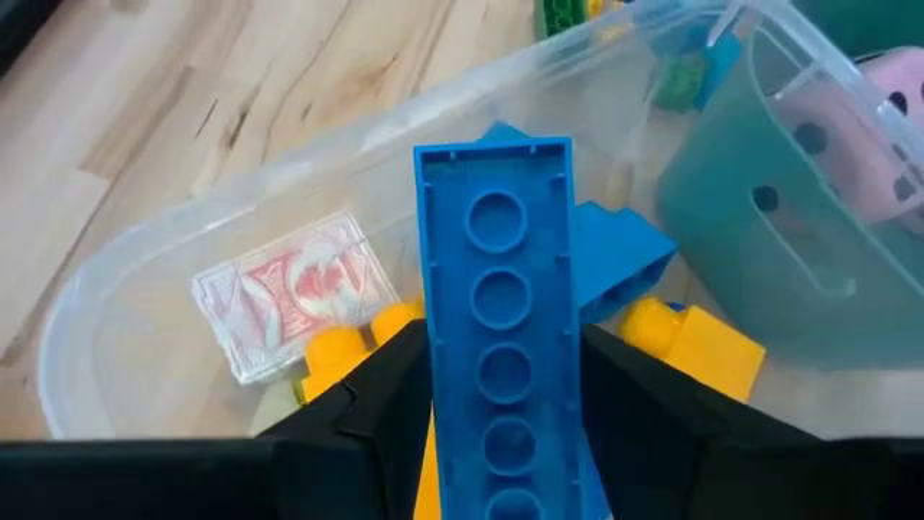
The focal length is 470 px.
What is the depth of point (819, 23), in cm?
26.0
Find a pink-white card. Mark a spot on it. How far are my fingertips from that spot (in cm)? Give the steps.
Where the fingertips would meet: at (508, 346), depth ≈ 11.0 cm
Pink-white card: at (289, 289), depth ≈ 24.6 cm
Ahead = object depth - fingertip depth = 24.6 - 11.0 = 13.6 cm
Right of the fingertips ≈ -10.3 cm
Down from the fingertips ≈ -0.6 cm
Distance = √(ahead² + right² + down²) = √(13.6² + (-10.3)² + (-0.6)²) = 17.1 cm
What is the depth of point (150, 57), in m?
0.306
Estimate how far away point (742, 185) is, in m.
0.221
